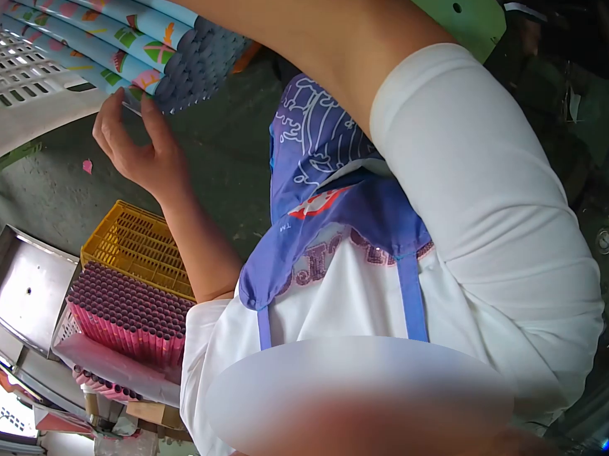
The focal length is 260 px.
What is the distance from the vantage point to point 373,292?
17.0 centimetres

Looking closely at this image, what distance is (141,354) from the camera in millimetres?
945

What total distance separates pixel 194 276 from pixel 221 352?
16.7cm

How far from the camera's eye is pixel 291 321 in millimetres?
207

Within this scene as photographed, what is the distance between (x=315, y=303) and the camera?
19.0 cm

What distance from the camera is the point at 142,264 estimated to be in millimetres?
975

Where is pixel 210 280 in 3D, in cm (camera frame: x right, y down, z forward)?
(-13.7, 7.9, 35.4)

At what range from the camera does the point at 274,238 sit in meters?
0.26

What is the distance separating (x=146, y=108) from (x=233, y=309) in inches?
9.06

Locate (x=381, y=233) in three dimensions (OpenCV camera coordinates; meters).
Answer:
(0.056, 0.004, 0.183)

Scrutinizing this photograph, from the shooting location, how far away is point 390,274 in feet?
0.58

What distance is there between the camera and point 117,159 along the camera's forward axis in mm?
202

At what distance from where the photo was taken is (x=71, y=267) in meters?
1.50

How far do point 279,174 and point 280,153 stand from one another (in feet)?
0.12

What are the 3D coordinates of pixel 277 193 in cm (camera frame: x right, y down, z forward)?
(-4.8, -6.0, 44.7)

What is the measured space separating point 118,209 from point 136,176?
118.6 cm
